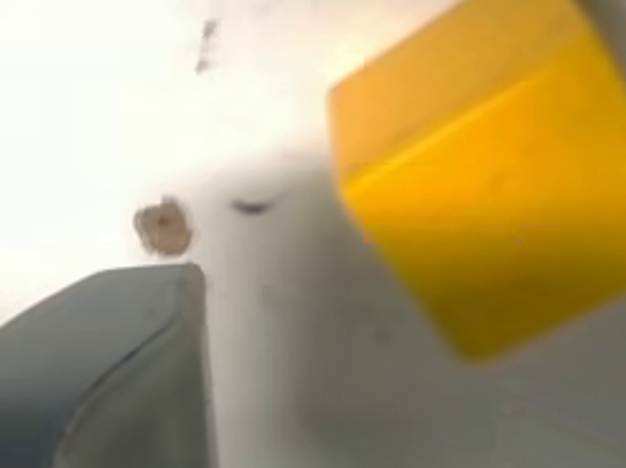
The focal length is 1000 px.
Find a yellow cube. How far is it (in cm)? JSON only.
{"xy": [512, 156], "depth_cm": 13.8}
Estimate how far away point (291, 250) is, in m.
0.197
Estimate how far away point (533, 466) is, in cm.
22.5
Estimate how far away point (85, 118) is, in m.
0.184
